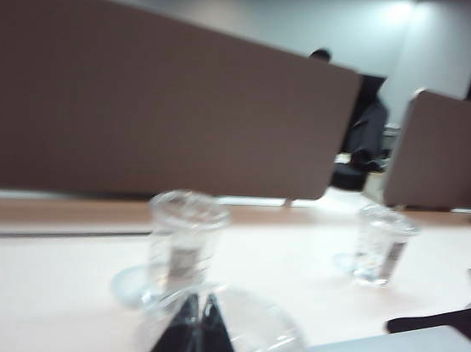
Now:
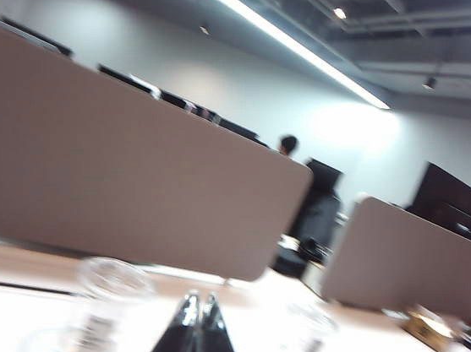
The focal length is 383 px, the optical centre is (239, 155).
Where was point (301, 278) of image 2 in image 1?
[361, 189]
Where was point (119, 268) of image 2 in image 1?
[190, 198]
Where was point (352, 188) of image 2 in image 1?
[393, 94]
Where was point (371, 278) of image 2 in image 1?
[435, 176]
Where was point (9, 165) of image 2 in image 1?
[54, 120]
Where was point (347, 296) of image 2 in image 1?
[413, 199]
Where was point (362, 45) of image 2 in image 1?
out of view
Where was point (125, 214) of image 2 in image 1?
[177, 151]
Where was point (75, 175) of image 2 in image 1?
[120, 119]
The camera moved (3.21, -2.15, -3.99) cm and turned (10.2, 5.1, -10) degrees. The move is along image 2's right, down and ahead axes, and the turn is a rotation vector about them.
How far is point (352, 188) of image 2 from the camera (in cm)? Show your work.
Match in image 1: (393, 94)
Lens distortion: small
Without the rotation = (393, 94) rotated by (-10.2, -5.1, 10) degrees = (356, 187)
Parallax in x = 356 − 352 = 4 px, too small to triangulate
Depth by eye ≈ 501.5 cm
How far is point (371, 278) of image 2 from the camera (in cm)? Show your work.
Match in image 1: (435, 176)
Lens distortion: small
Without the rotation = (435, 176) rotated by (-10.2, -5.1, 10) degrees = (387, 274)
Parallax in x = 387 − 371 = 16 px
Pixels from centre = 387 − 239 = 148 px
Depth = (focal length × move right − pixels from centre × move ahead) ÷ parallax = (383 × 3.21 − 148 × (-3.99)) ÷ 16 = (1229.43 − (-590.52)) ÷ 16 = 1819.95 ÷ 16 = 113.7 cm
